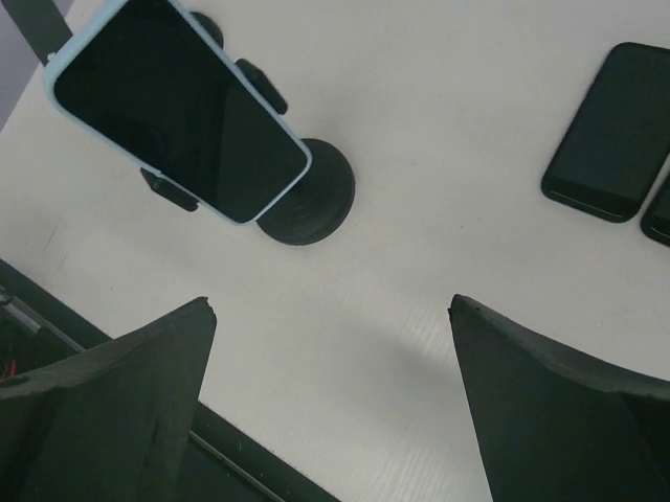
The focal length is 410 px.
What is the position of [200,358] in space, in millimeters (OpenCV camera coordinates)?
(-45, 33, 134)

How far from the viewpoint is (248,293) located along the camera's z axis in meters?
0.418

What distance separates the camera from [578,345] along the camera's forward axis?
31.7 cm

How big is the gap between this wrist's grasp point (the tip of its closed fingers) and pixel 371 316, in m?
0.229

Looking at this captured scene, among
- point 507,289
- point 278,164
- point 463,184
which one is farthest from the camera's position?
point 463,184

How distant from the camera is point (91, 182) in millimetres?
527

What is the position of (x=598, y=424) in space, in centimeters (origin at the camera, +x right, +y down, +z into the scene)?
(4.2, 2.7, 6.5)

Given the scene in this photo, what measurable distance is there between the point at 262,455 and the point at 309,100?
0.364 meters

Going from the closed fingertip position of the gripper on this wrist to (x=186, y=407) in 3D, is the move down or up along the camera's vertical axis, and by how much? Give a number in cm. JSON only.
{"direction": "down", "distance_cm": 2.8}

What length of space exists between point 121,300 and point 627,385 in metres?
0.497

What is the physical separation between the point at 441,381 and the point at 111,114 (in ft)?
0.986

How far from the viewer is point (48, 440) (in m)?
0.064

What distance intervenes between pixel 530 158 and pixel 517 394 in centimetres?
31.8

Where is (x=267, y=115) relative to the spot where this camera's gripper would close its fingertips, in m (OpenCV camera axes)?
(-0.040, -0.102, 0.094)

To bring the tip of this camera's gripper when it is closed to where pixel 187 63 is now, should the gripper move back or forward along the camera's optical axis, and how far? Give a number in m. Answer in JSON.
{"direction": "forward", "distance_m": 0.050}

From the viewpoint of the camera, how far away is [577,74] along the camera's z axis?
0.362 metres

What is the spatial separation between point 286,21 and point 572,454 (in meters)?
0.528

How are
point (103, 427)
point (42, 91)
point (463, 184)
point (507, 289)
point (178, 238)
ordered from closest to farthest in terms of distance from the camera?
point (103, 427), point (507, 289), point (463, 184), point (178, 238), point (42, 91)

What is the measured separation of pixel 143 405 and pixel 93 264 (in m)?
0.470

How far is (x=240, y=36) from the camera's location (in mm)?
501

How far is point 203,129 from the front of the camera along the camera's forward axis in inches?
8.99

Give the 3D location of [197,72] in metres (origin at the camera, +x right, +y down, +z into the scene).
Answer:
(-0.070, -0.093, 0.205)

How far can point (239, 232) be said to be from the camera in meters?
0.437

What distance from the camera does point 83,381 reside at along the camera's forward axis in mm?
75

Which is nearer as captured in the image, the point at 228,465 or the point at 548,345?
the point at 548,345

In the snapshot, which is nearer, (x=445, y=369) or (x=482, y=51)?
(x=445, y=369)

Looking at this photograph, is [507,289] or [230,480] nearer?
[507,289]
